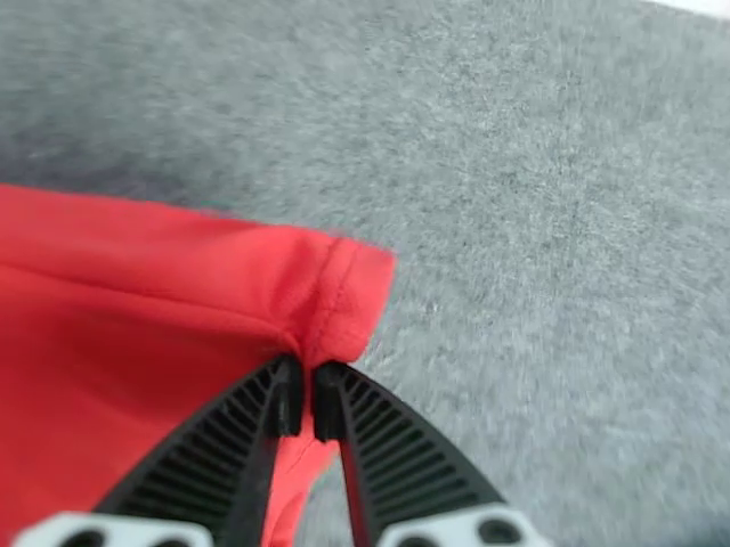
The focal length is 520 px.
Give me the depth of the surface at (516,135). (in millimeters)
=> About 327 mm from the camera.
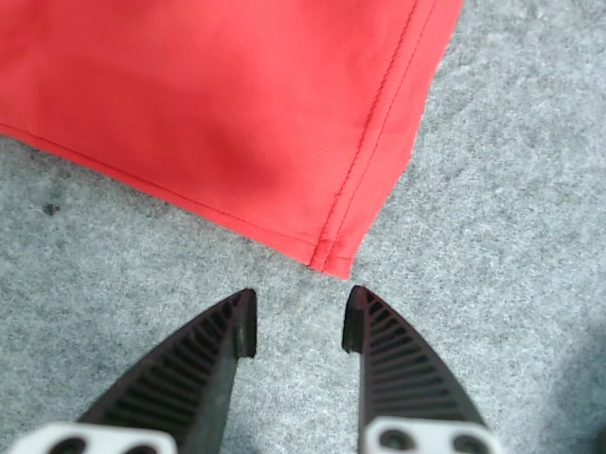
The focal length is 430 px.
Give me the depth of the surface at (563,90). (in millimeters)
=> About 196 mm from the camera.
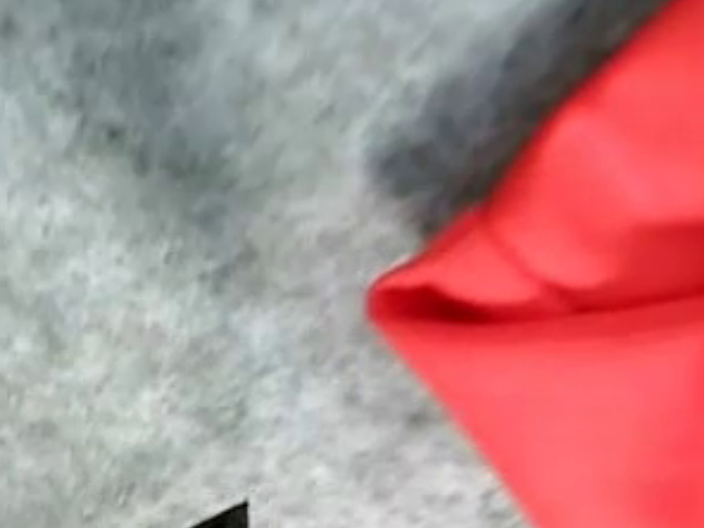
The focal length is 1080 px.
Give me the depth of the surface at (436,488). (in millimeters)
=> About 137 mm from the camera.
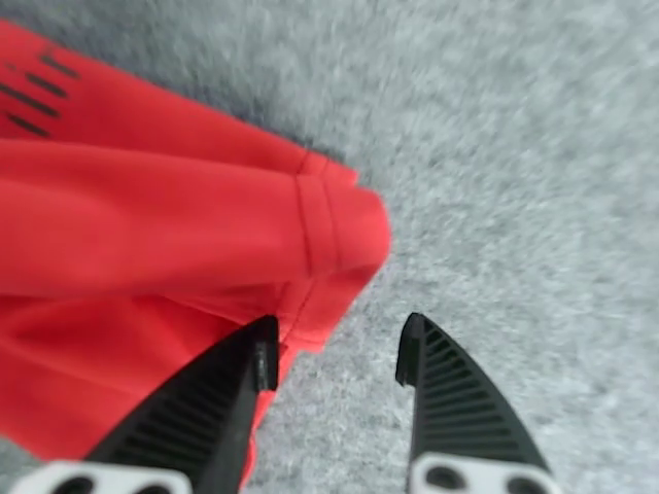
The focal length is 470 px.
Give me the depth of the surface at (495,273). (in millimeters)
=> About 160 mm from the camera.
